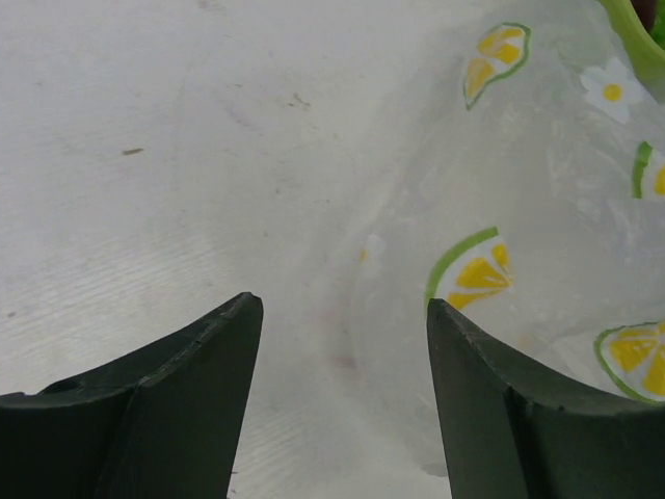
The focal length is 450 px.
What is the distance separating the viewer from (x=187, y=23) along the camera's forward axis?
0.335 m

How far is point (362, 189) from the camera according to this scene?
13.97 inches

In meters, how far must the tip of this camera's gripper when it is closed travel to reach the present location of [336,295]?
0.186

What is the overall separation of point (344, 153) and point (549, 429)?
320mm

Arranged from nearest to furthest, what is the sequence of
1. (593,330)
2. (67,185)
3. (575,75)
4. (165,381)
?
(165,381) → (593,330) → (575,75) → (67,185)

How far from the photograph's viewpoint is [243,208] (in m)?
0.326

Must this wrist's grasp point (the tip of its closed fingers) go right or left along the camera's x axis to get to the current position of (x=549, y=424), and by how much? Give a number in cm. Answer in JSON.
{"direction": "right", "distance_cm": 2.2}

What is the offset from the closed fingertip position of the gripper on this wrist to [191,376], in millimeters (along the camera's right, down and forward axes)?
(-32, 7, -57)

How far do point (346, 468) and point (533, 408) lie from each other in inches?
11.41

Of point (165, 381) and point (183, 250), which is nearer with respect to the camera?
point (165, 381)

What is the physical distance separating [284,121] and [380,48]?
112mm

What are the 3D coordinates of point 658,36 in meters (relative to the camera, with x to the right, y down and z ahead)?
(0.346, -0.226, 0.456)

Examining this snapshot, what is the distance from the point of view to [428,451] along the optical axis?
332mm

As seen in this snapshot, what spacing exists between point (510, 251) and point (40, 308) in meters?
0.285

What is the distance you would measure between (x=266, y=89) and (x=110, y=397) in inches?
12.33

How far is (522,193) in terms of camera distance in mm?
258

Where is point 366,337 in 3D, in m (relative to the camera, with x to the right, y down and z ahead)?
(0.026, 0.066, 0.335)

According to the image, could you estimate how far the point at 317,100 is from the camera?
0.356 meters

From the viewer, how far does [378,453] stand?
0.325 m

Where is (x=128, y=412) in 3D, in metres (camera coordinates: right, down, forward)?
(-0.030, 0.024, 0.068)

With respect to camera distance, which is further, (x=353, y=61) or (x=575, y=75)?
(x=353, y=61)

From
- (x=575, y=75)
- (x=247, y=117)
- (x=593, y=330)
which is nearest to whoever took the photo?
(x=593, y=330)

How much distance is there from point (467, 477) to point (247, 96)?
1.018 ft

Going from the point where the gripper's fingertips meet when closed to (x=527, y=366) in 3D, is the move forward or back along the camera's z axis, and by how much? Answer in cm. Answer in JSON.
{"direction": "back", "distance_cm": 6.3}

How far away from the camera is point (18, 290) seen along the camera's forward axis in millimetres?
278

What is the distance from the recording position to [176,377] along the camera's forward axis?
0.085 meters
